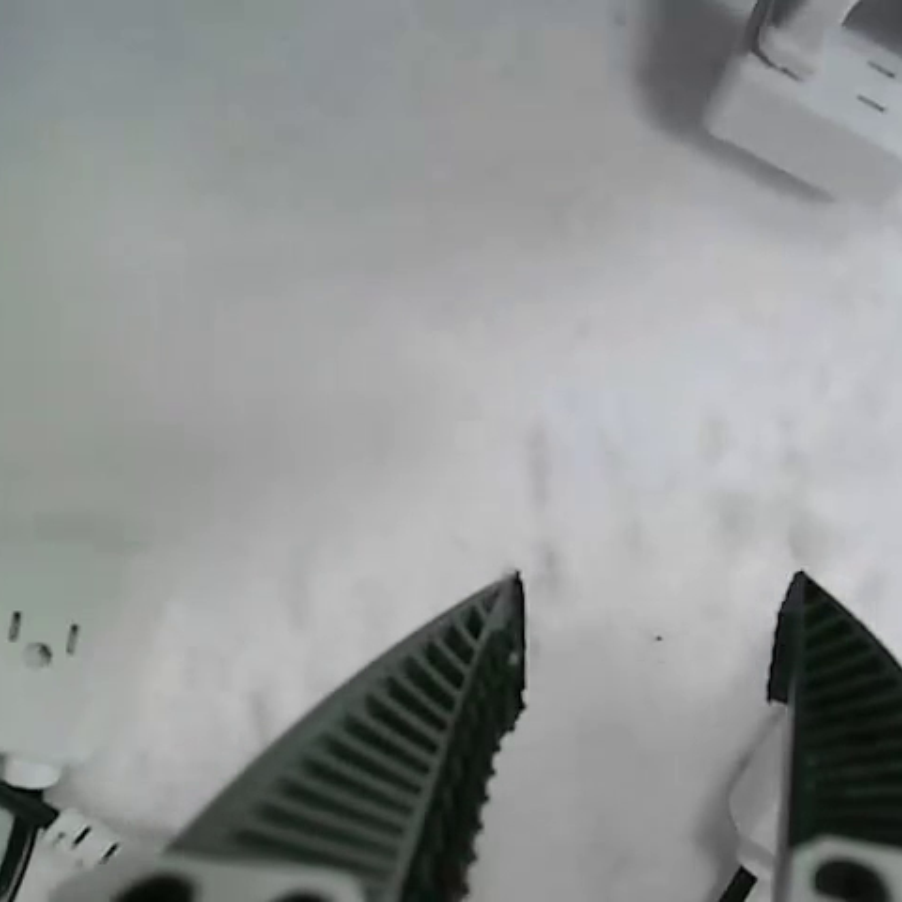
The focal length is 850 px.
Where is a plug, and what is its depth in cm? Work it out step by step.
Position in the image: (46, 596)
Edge pixels: (35, 788), (51, 542)
Apparent size = √((51 - 35)² + (788 - 542)²) = 247 px
Physical size ≈ 5.4 cm
Depth = focal length × physical size / apparent size = 850 × 5.4 / 247 = 18.6 cm
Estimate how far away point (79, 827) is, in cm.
19.3
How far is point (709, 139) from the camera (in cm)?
18.7
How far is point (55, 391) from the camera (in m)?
0.188
